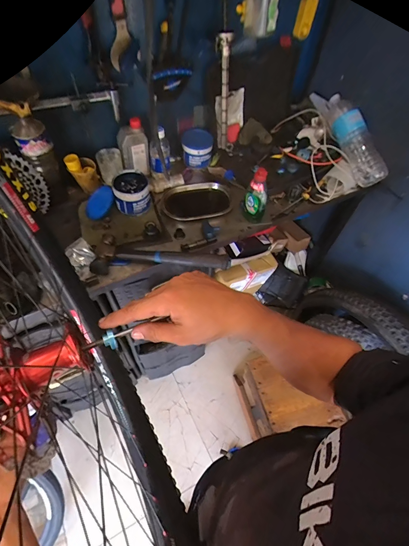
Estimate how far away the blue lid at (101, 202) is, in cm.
83.8
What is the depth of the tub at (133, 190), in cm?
83.2
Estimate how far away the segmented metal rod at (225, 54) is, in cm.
85.4
